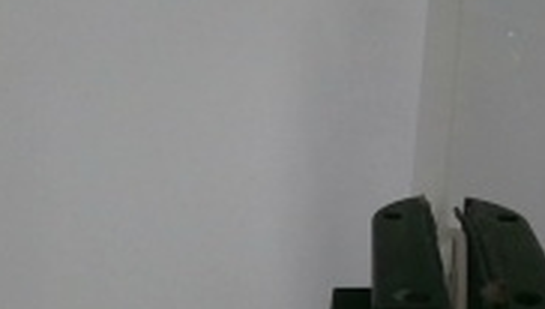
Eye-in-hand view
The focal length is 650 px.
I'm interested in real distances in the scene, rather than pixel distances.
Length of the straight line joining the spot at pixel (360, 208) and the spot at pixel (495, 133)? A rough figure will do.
around 5 centimeters

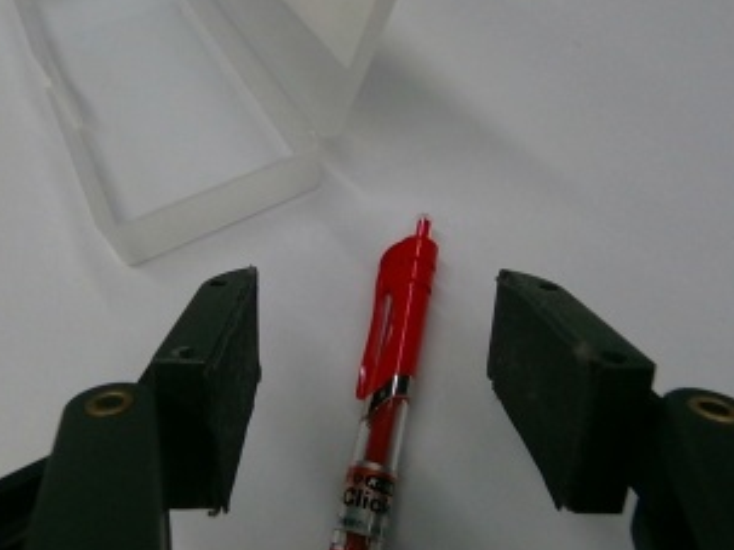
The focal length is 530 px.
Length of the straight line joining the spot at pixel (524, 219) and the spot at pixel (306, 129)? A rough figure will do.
around 8 centimeters

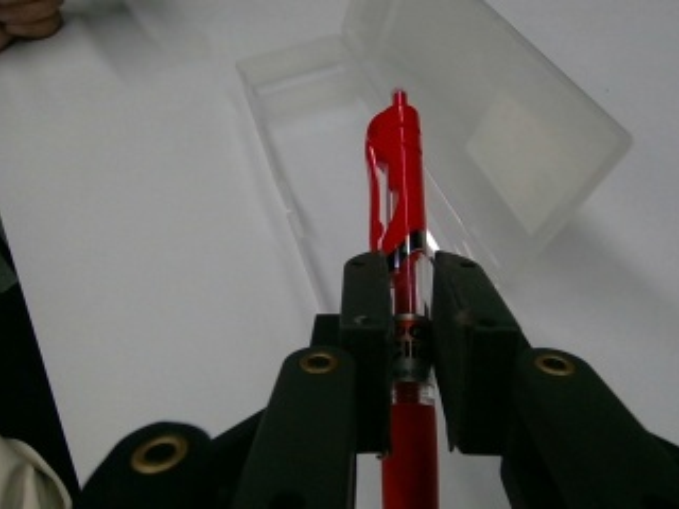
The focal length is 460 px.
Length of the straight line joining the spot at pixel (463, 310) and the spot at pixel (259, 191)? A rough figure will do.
around 20 centimeters

